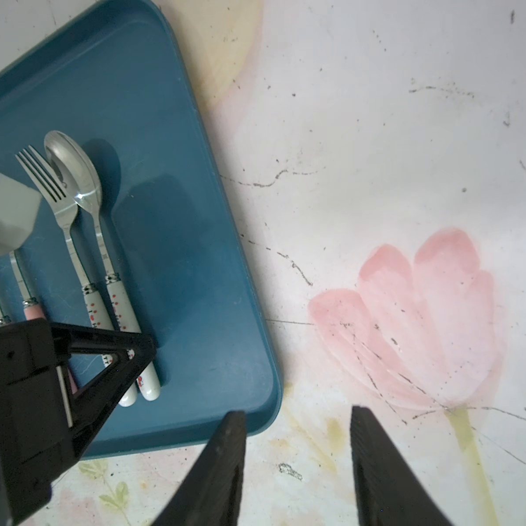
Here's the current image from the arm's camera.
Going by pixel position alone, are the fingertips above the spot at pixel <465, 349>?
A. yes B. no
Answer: B
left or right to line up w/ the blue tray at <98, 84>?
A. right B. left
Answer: B
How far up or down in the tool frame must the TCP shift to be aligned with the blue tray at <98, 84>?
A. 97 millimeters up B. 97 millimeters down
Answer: A
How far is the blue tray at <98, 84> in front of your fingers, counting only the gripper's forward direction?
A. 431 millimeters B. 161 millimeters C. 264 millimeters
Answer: B
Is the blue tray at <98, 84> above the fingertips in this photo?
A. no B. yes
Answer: B
